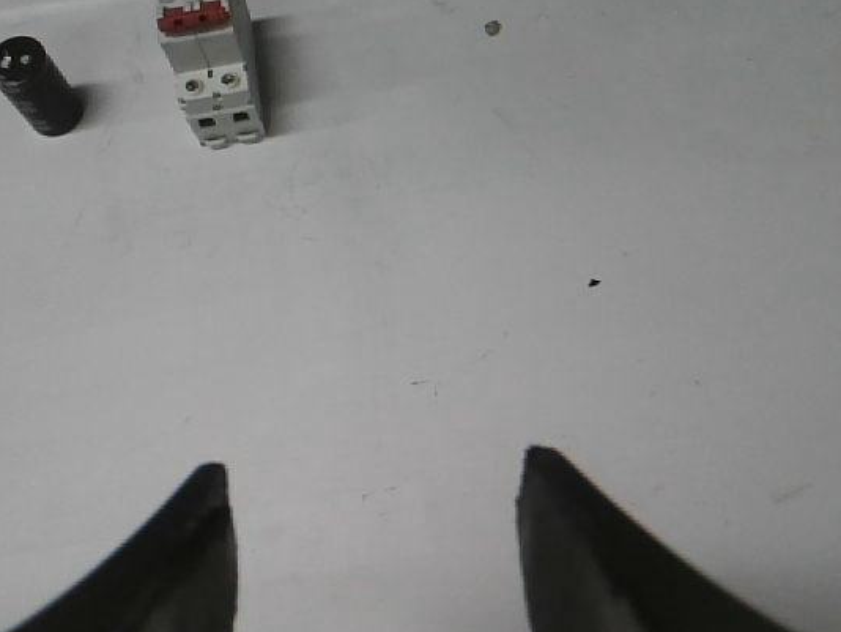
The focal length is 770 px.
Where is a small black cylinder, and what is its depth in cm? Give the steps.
Location: (22, 70)
Edges: (15, 104), (56, 68)
Apparent size = sqrt((56 - 15)**2 + (104 - 68)**2) = 55 px
Real size ~ 2.8 cm
Distance = focal length * real size / apparent size = 770 * 2.8 / 55 = 39.2 cm
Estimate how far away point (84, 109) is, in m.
0.43
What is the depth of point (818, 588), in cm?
31.0
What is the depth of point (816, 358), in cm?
34.7
